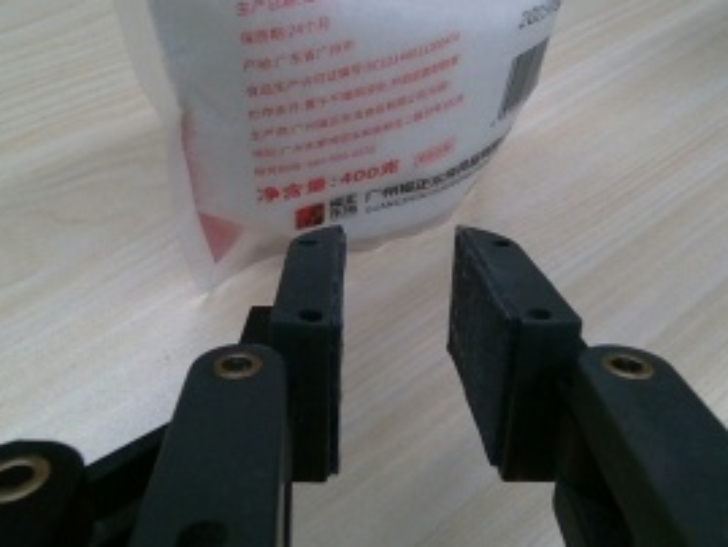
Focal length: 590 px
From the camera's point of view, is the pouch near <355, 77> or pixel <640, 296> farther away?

I'd go with pixel <640, 296>.

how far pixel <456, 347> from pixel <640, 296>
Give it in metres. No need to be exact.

roughly 0.09 m

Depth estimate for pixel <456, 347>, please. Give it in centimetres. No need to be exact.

Looks like 12 cm.

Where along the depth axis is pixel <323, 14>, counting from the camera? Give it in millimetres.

Roughly 111 mm.

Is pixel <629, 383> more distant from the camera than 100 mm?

No

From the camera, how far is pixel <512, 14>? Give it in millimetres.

Close to 141 mm.

